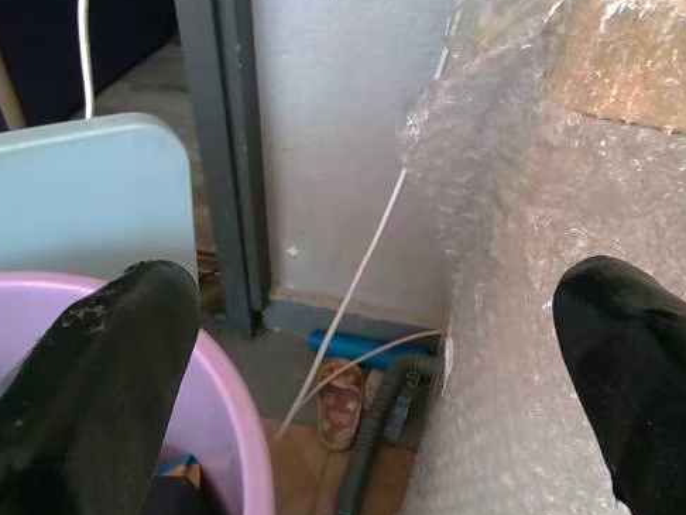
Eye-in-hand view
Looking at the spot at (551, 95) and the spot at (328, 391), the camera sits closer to the spot at (551, 95).
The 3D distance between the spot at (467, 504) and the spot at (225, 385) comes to 13.6 cm.
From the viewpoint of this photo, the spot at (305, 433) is 94.0 cm away.
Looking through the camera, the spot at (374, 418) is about 90.9 cm away.
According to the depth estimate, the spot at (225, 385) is 30.5 cm from the camera.
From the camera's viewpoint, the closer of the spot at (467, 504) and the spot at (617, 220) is the spot at (617, 220).
